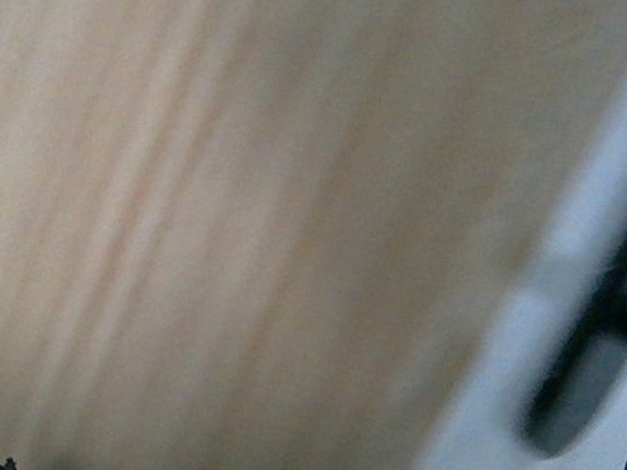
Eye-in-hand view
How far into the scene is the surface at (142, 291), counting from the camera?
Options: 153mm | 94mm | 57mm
94mm
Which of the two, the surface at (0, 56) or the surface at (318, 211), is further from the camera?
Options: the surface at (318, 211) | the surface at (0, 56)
the surface at (0, 56)
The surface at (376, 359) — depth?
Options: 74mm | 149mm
74mm
